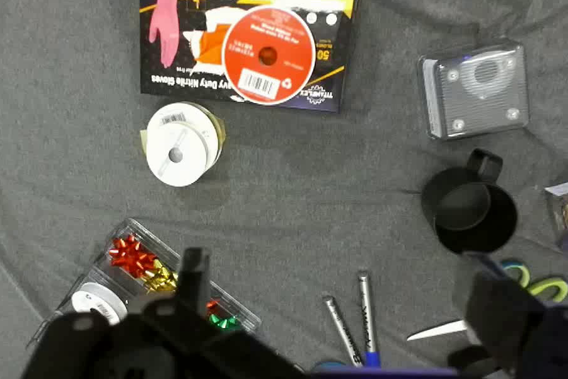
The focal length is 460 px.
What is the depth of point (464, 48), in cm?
51.7
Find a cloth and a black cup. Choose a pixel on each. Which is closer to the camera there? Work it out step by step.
Cloth: at (302, 207), depth: about 64.1 cm
Black cup: at (467, 206), depth: about 56.7 cm
Depths: 56.7 < 64.1
Closer: black cup
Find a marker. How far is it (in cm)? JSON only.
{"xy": [341, 326], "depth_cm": 67.5}
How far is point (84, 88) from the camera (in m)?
0.655
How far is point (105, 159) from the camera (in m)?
0.684
